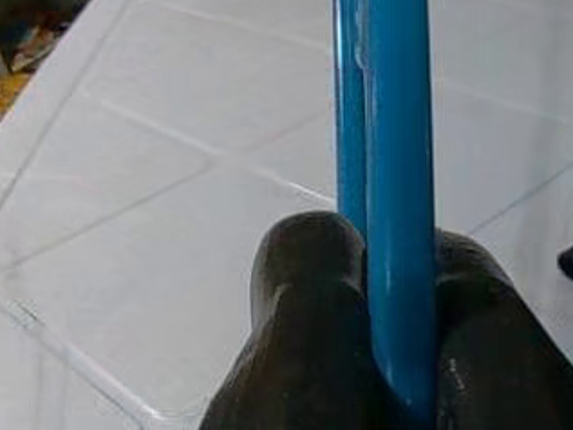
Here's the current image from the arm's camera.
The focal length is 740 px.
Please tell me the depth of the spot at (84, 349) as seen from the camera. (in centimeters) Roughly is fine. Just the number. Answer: 24
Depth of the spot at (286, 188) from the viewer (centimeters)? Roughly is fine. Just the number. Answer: 30
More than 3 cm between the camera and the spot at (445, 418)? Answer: Yes
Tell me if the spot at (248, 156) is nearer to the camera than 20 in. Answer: Yes
